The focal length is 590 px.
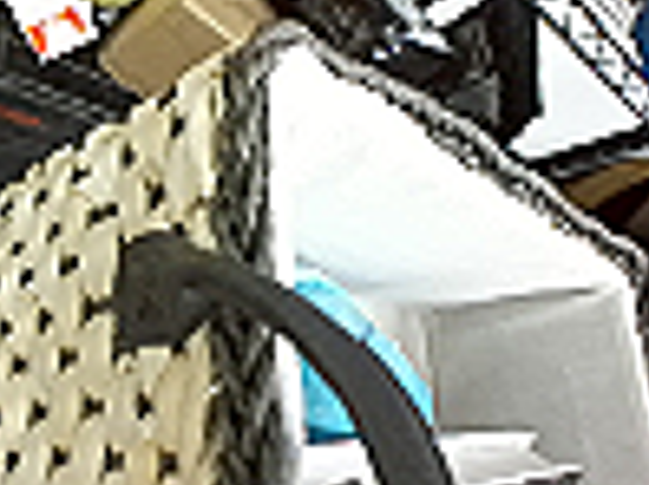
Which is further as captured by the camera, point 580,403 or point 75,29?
point 75,29

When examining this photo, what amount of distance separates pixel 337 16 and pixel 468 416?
0.385 meters

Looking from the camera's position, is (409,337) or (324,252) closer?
(324,252)

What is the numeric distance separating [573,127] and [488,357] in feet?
3.985

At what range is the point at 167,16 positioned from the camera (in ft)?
1.679

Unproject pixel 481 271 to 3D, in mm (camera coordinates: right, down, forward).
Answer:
(109, 21, 424)

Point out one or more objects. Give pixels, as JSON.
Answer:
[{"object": "basket", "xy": [75, 409]}]

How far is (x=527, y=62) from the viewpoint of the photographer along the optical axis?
69.1cm

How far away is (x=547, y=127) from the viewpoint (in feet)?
5.013

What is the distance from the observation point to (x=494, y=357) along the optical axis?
1.509ft

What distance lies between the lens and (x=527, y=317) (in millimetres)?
453

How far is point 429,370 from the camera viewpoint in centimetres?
48.3

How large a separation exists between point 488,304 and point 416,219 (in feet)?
0.519

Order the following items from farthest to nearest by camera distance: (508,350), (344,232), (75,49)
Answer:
1. (75,49)
2. (508,350)
3. (344,232)

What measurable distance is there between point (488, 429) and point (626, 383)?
0.100 metres

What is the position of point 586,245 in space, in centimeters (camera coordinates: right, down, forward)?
(17.2, 0.3, 40.5)

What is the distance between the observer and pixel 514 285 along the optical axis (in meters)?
0.447

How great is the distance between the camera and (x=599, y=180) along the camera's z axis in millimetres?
1603
